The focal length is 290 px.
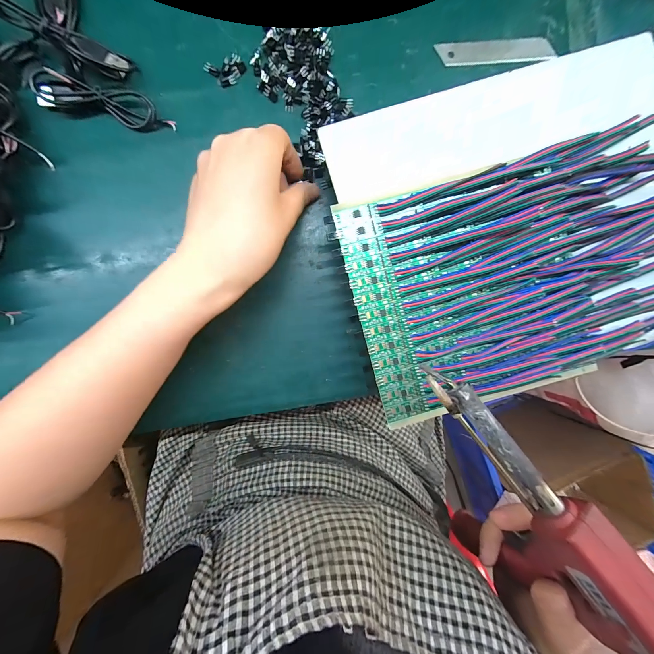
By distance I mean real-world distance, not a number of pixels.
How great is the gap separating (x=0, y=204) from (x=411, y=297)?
0.312 metres

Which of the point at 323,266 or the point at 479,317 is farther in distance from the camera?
the point at 323,266

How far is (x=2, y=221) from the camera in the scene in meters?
0.216

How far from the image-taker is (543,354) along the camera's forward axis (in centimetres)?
20.9

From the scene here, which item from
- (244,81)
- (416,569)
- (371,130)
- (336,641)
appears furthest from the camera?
(244,81)

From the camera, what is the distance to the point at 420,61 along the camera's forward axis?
23.6 centimetres

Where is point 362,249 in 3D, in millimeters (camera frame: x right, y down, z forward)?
(26, -55, 205)

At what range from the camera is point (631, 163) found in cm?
20.3

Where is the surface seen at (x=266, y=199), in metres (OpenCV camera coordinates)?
(-0.036, -0.077, 0.173)

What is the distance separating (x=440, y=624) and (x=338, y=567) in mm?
76

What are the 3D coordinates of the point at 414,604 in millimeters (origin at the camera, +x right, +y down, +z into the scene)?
(52, 166, 172)

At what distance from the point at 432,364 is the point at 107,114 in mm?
314

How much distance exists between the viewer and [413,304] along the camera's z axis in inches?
8.19

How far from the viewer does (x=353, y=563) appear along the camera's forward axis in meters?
0.157

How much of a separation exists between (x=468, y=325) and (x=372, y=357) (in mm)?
75

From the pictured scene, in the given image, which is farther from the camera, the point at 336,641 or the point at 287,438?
the point at 287,438

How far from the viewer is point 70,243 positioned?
22.7 centimetres

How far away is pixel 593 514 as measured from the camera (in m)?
0.149

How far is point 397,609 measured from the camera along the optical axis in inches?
6.48

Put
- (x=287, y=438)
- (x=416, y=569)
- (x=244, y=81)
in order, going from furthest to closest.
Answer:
(x=287, y=438) > (x=244, y=81) > (x=416, y=569)

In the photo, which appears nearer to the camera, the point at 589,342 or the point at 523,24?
the point at 589,342

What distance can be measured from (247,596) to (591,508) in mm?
182

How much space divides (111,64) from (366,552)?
1.237 feet
